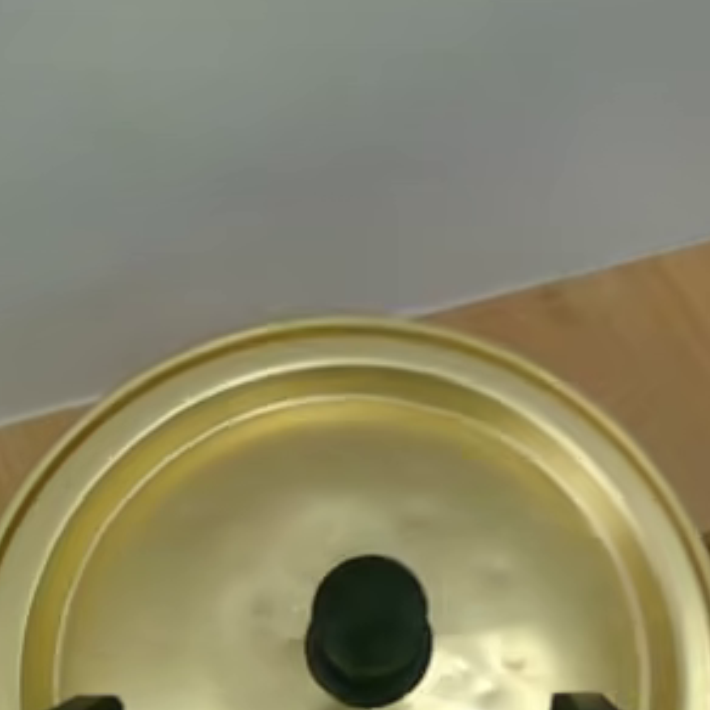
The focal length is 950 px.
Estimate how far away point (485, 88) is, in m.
0.248
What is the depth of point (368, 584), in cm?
18.4
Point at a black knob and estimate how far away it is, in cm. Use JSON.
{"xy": [365, 643], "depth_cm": 18.0}
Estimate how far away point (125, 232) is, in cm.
24.5
